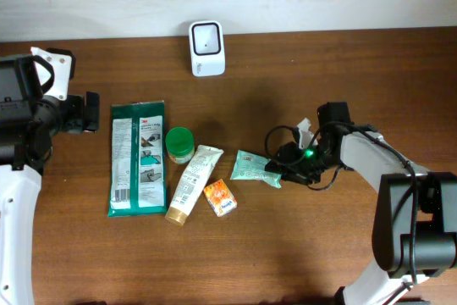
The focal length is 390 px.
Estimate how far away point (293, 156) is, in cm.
82.4
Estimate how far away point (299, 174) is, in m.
0.83
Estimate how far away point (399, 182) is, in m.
0.48
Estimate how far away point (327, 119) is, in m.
0.78
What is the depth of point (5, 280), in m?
0.40
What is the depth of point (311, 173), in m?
0.82
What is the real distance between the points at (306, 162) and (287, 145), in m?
0.06
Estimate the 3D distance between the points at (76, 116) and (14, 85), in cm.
14.7
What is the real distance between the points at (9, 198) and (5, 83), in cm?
15.2
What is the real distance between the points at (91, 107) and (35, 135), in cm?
18.4
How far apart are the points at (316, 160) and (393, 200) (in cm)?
31.5
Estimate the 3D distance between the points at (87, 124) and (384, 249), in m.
0.49
